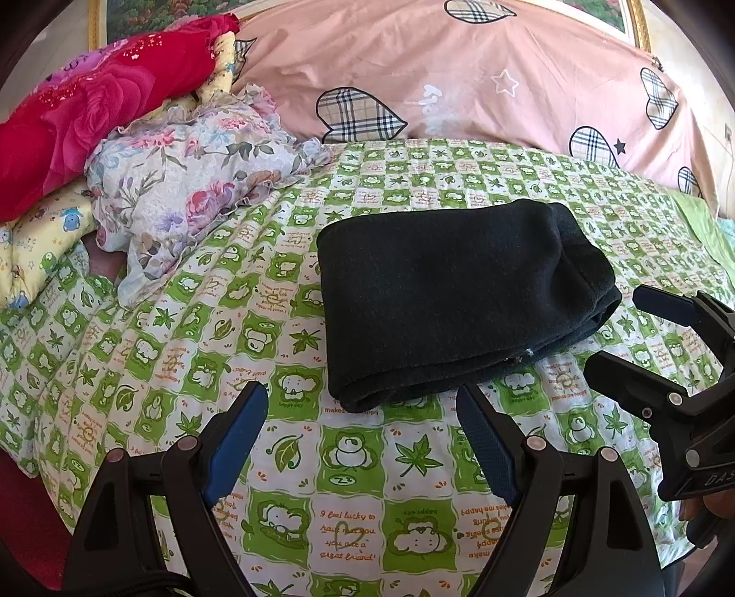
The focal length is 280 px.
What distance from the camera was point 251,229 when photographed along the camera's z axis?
338 millimetres

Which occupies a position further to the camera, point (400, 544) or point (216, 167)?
point (216, 167)

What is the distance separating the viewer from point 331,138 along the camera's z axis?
522 mm

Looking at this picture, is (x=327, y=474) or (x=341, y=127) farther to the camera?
(x=341, y=127)

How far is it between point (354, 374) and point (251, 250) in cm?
23.4

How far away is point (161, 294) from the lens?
0.836ft

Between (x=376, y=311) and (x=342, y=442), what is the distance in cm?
8.4

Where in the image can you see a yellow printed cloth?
(32,248)

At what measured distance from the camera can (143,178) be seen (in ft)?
0.852

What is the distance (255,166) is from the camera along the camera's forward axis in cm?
39.4

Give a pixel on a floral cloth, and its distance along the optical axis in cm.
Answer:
(184, 175), 31.2 cm

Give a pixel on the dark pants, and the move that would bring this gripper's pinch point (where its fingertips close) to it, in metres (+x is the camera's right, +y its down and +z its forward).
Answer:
(455, 294), offset (0.059, -0.044, 0.040)

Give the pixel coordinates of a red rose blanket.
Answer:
(83, 115)

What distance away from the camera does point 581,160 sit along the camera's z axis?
41.7 cm

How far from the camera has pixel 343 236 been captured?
8.65 inches

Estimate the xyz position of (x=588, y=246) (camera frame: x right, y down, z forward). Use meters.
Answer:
(0.187, -0.051, 0.173)

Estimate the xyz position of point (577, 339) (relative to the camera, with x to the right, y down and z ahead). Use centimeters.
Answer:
(18.9, 2.6, 19.4)

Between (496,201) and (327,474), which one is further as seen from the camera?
(496,201)

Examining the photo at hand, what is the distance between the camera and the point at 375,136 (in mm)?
494

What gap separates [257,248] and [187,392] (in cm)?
18.5

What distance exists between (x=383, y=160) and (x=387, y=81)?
180mm
